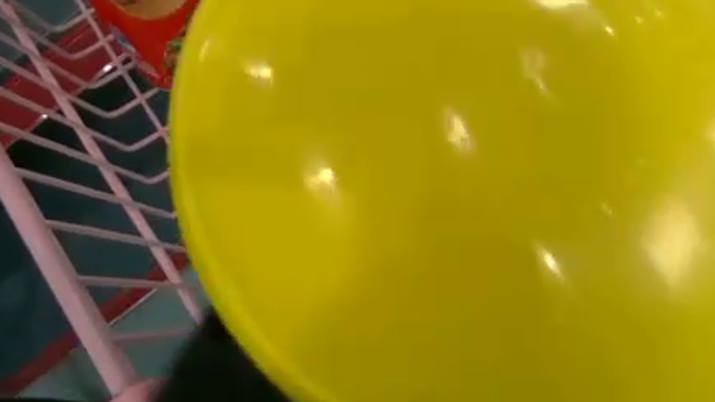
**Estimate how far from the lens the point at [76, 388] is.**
84.4 cm

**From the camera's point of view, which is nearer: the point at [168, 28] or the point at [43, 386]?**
The point at [168, 28]

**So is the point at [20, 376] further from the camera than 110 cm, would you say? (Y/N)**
N

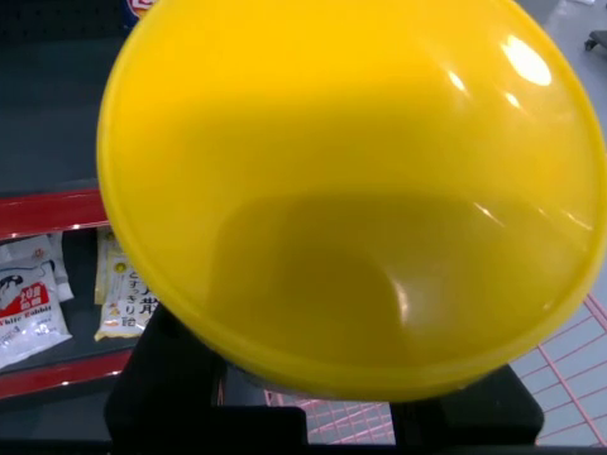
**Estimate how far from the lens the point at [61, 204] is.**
36.9 cm

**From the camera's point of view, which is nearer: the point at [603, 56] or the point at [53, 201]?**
The point at [53, 201]

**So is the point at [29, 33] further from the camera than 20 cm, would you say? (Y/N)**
Y

